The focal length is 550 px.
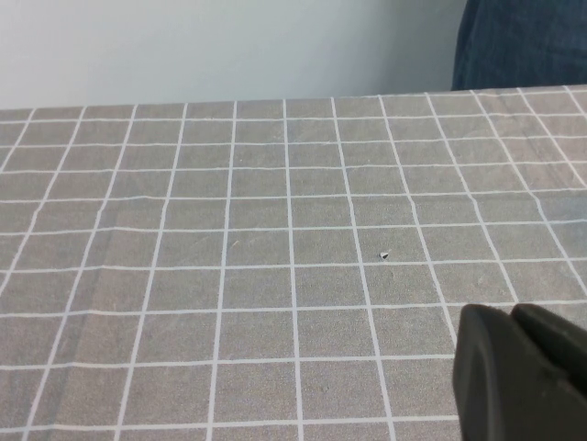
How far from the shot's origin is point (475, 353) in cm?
8.9

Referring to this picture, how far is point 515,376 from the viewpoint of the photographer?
0.272 feet

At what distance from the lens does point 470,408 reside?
72 mm
